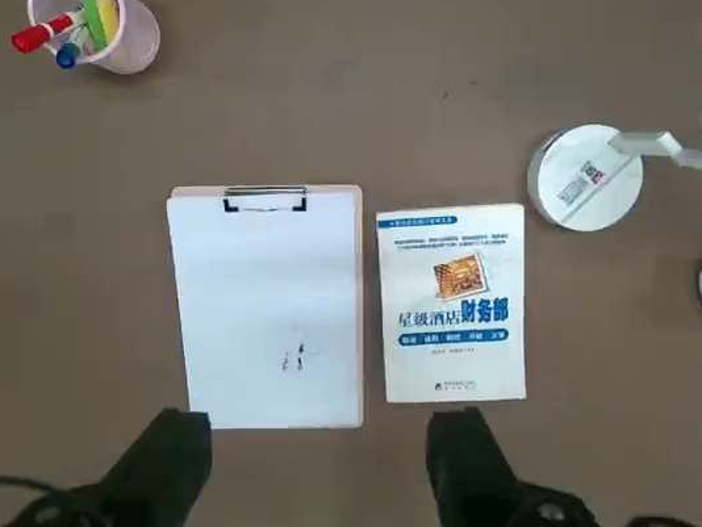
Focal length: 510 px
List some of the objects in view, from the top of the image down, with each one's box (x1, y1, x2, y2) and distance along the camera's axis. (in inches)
1. red marker: [11, 11, 85, 54], 17.4 in
2. blue marker: [55, 25, 89, 70], 17.3 in
3. clipboard with white paper: [167, 185, 363, 428], 24.0 in
4. white book: [377, 204, 526, 402], 23.7 in

